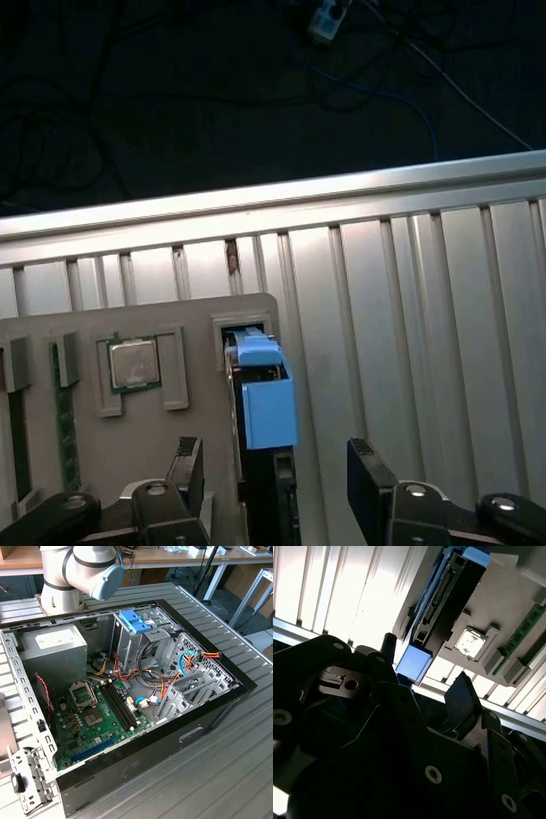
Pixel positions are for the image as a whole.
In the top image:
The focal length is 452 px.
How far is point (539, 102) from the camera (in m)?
1.22
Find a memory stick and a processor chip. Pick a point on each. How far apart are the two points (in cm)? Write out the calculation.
Memory stick: pixel (62, 411), depth ≈ 30.6 cm
Processor chip: pixel (134, 364), depth ≈ 31.9 cm
Gap across the image ≈ 5.6 cm
Depth gap = 31.9 - 30.6 = 1.3 cm
Distance = √(gap across the image² + depth gap²) = √(5.6² + 1.3²) = 5.7 cm
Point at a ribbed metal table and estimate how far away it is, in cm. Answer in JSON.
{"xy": [429, 342], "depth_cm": 34.5}
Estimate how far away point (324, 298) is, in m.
0.34
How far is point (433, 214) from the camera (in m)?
0.35
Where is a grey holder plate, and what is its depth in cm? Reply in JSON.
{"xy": [145, 454], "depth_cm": 32.5}
